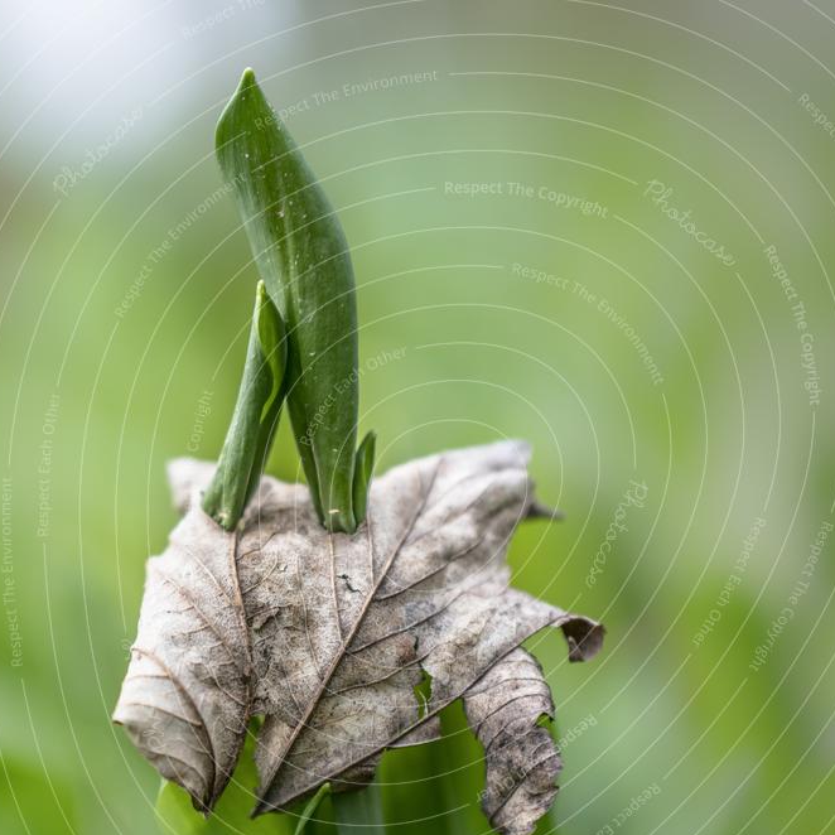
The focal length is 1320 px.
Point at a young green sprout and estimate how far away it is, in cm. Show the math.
Location: (303, 297)
Opposite edges: (250, 73), (352, 531)
Apparent size = sqrt((352 - 250)**2 + (531 - 73)**2) = 469 px
Real size ~ 6.8 cm
Depth = focal length * real size / apparent size = 1320 * 6.8 / 469 = 19.1 cm
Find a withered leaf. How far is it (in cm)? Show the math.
Location: (352, 640)
Opposite edges: (133, 655), (598, 624)
Apparent size = sqrt((598 - 133)**2 + (655 - 624)**2) = 466 px
Real size ~ 7.0 cm
Depth = focal length * real size / apparent size = 1320 * 7.0 / 466 = 19.8 cm
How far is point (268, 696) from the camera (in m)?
0.194
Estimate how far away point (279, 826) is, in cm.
19.9
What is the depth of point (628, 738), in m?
0.259
